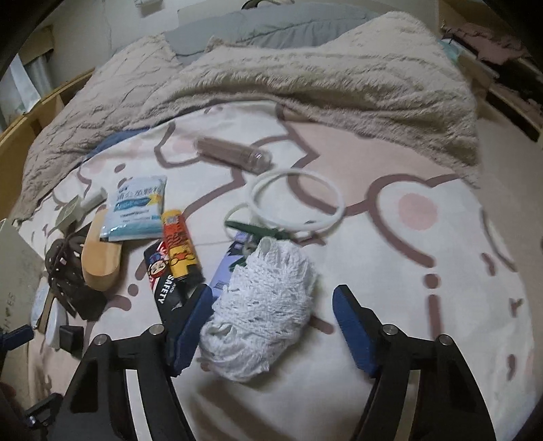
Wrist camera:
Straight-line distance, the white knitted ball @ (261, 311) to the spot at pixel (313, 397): 6.2cm.
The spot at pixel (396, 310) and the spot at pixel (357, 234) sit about 6.3cm from each other.
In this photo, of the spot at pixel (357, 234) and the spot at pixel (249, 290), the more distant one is the spot at pixel (357, 234).
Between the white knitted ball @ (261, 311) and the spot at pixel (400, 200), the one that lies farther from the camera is the spot at pixel (400, 200).
